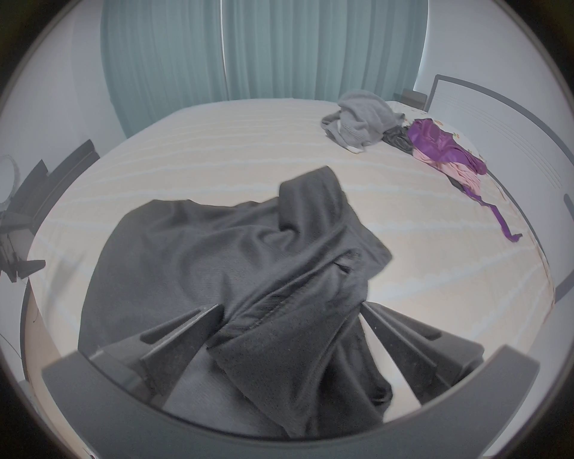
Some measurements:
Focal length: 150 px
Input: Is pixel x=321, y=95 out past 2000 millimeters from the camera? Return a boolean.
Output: false
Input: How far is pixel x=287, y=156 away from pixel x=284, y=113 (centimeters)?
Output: 40.8 centimeters
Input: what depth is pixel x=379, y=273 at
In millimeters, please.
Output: 133 millimeters
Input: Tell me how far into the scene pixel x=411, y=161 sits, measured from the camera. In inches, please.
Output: 11.9 inches
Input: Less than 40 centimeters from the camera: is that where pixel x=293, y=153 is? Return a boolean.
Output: true
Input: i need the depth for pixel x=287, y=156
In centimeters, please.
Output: 26.4 centimeters
